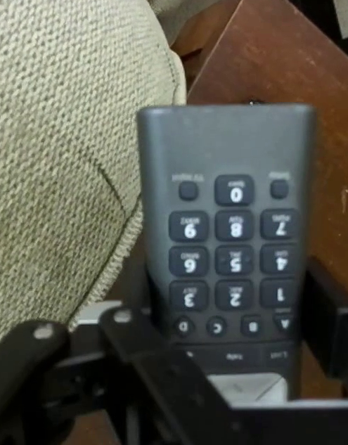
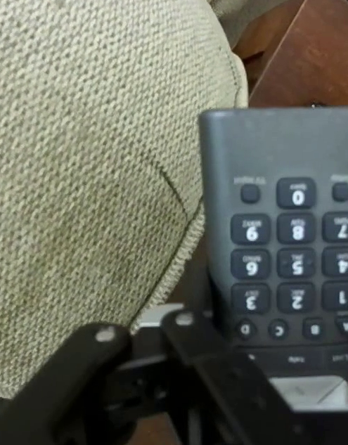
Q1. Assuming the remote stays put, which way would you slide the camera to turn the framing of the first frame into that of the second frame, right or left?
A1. left

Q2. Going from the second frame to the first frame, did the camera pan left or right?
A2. right

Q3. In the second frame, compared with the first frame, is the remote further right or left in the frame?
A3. right

